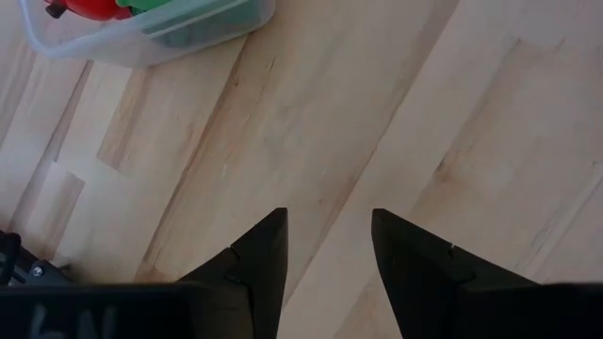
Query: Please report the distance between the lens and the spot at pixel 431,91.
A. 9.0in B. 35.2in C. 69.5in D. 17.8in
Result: A
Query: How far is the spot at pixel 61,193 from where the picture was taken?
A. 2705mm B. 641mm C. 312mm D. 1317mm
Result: C
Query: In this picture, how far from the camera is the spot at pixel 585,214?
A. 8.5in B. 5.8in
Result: A
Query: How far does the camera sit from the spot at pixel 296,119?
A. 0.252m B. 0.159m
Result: A
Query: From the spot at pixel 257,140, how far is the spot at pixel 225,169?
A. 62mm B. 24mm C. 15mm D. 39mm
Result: D
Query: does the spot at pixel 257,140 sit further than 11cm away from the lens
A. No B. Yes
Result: B
